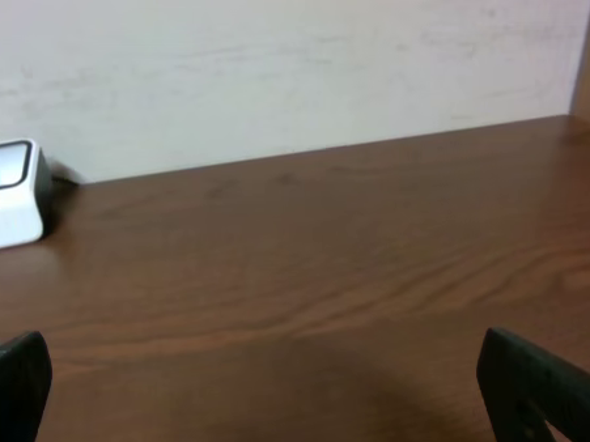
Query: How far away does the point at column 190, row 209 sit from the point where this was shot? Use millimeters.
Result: 496 millimeters.
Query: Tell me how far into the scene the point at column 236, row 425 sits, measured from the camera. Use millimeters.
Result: It's about 260 millimeters away.
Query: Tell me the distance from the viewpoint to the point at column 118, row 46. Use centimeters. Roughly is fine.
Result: Its depth is about 50 centimeters.
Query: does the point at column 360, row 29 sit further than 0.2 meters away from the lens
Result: Yes
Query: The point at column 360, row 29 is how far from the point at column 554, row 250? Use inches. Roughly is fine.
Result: roughly 14 inches
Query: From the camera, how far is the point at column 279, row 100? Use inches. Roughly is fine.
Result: About 23 inches from the camera.
